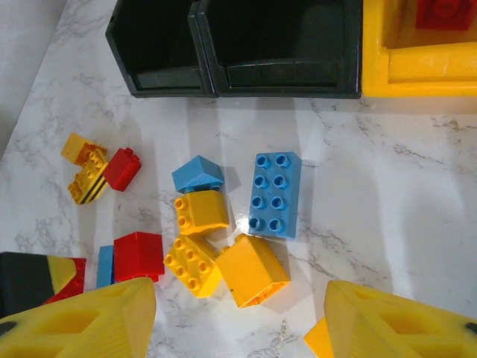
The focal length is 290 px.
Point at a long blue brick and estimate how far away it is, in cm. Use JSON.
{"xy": [274, 194], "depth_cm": 21.7}
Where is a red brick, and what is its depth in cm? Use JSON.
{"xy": [139, 255], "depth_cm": 25.5}
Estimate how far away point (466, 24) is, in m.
0.192
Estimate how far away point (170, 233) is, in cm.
28.3
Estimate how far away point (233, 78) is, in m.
0.241
